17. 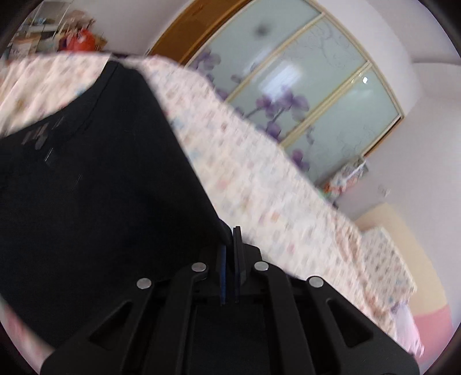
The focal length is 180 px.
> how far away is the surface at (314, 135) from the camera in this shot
1.91m.
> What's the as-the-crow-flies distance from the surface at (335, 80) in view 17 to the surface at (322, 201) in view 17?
1.55m.
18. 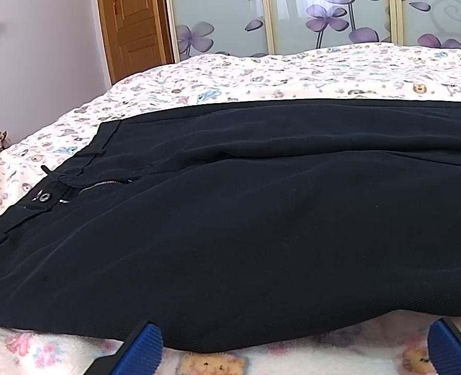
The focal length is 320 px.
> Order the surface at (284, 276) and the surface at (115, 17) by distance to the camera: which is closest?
The surface at (284, 276).
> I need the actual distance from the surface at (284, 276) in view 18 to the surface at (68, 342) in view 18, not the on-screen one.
0.12m.
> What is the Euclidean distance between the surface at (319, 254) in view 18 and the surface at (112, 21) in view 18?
3.35m.
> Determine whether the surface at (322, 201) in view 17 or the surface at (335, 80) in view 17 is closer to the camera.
The surface at (322, 201) in view 17.
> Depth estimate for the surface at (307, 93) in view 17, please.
1.69m.
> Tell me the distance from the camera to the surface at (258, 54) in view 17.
1.58m.
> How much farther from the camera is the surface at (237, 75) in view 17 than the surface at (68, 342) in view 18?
1.62m.
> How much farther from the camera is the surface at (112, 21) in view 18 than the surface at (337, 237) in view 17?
1.81m.
